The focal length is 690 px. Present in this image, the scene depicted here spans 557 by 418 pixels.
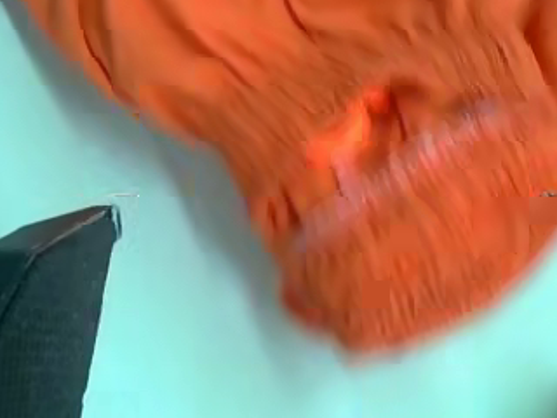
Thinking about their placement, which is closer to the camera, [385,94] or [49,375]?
[49,375]

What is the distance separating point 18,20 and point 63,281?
0.150 meters

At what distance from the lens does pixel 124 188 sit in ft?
0.627

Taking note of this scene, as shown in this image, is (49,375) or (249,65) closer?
(49,375)

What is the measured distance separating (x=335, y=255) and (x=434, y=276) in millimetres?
23

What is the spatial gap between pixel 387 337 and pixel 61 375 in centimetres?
9.0

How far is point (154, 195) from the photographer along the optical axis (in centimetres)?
19.1

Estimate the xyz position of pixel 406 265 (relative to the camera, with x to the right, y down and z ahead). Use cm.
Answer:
(2.9, 1.2, 15.4)

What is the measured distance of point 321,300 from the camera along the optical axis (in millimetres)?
156

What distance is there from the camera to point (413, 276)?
0.155 metres

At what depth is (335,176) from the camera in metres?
0.158

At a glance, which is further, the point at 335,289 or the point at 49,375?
the point at 335,289

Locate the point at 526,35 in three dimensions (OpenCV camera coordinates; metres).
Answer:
(0.070, -0.049, 0.191)

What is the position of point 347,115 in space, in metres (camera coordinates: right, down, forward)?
(0.017, -0.022, 0.164)

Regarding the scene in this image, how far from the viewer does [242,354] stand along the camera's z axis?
7.00 inches

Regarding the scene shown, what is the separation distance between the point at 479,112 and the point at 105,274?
0.105m

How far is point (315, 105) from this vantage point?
16.6cm

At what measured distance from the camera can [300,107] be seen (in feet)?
0.546

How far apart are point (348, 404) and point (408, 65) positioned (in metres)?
0.087

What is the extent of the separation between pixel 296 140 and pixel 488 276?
55 mm

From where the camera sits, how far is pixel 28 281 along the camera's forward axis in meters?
0.073
